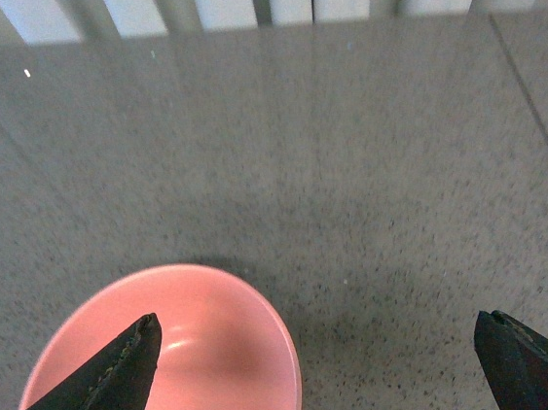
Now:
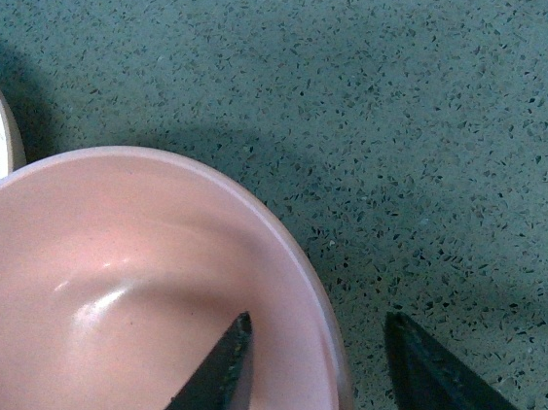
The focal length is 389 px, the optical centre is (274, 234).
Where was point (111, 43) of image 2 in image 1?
out of view
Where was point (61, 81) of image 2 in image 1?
out of view
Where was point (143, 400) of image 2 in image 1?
out of view
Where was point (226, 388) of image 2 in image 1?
on the gripper
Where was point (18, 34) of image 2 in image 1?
out of view
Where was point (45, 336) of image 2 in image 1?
out of view
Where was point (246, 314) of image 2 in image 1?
on the gripper
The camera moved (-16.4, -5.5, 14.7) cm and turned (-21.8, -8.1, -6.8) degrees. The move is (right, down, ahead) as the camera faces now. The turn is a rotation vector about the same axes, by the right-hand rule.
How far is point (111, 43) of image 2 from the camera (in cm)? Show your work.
Match in image 1: out of view, so can't triangulate
Estimated depth ≈ 19.0 cm
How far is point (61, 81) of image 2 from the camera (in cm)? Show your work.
Match in image 1: out of view, so can't triangulate
Estimated depth ≈ 19.2 cm
